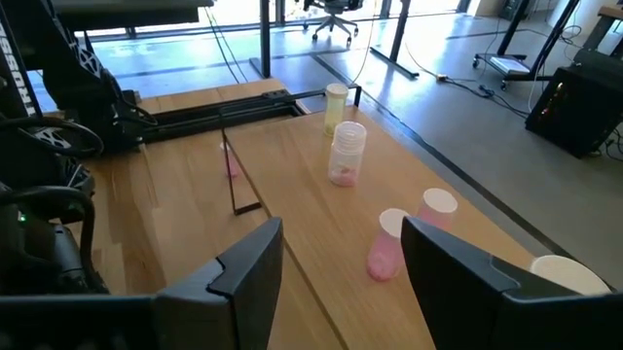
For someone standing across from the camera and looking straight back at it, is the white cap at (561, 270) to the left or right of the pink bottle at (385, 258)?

left

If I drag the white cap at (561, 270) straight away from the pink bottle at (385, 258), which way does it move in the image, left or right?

right

